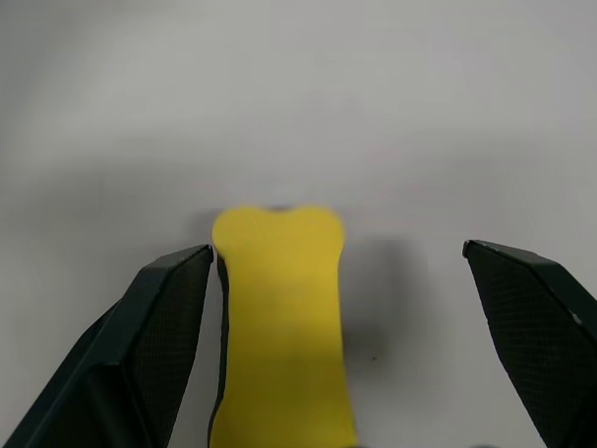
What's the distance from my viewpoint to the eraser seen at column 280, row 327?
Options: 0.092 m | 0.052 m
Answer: 0.092 m
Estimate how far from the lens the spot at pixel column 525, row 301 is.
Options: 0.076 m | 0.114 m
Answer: 0.076 m
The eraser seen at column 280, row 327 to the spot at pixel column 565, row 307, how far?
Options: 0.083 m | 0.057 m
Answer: 0.057 m
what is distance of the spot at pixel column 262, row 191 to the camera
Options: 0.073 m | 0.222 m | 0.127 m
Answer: 0.127 m
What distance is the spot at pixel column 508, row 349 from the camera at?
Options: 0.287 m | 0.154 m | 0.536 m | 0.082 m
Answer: 0.082 m
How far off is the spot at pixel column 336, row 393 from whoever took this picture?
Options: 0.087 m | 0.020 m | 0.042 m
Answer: 0.087 m
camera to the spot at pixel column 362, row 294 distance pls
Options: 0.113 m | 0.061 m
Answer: 0.113 m
